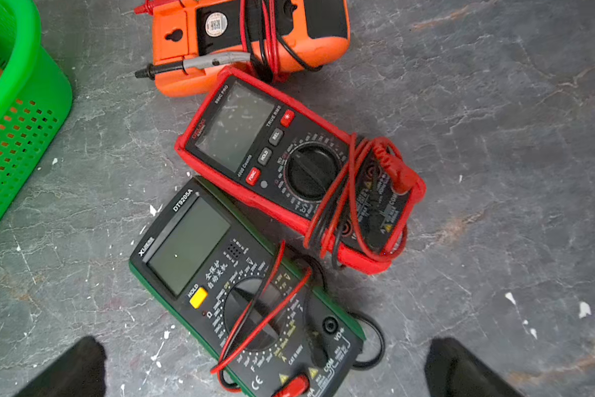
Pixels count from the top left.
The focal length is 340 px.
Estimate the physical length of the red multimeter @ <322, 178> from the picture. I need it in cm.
roughly 16.6 cm
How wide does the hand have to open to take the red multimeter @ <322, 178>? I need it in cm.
roughly 7.2 cm
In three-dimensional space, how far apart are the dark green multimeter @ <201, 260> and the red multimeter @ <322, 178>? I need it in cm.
roughly 10.5 cm
